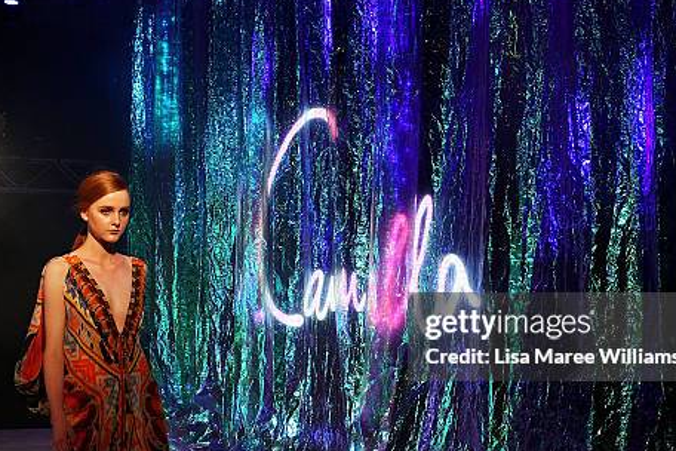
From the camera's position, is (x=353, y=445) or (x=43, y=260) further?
(x=43, y=260)

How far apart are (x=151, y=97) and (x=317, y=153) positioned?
256 centimetres

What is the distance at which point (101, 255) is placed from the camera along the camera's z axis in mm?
2426

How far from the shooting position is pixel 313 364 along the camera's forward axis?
4618mm

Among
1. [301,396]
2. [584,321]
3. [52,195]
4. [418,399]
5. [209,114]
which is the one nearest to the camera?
[584,321]

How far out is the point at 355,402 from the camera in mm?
3984

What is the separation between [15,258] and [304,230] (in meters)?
5.08

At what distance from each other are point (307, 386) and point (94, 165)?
4.86m

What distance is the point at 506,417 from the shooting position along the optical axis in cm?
331

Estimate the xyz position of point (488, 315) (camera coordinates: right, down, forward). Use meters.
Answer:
(0.51, 0.31, 3.41)

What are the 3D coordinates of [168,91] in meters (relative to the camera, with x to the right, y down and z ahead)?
(-1.13, -0.90, 6.66)

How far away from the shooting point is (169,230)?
662 centimetres

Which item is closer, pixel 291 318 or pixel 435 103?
pixel 435 103

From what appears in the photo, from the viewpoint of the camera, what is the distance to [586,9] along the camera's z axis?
3.09 meters

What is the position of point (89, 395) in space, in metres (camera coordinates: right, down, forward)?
(-0.59, 0.40, 2.35)

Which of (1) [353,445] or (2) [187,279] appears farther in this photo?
(2) [187,279]

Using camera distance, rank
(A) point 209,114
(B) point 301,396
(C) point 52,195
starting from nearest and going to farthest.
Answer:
(B) point 301,396, (A) point 209,114, (C) point 52,195

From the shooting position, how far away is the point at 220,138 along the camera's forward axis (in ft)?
19.1

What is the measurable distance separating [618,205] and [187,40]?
4.09 meters

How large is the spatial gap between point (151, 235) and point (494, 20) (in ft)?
12.9

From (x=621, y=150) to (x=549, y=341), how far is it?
66cm

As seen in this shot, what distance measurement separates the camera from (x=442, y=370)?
3.56m

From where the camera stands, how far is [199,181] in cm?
613
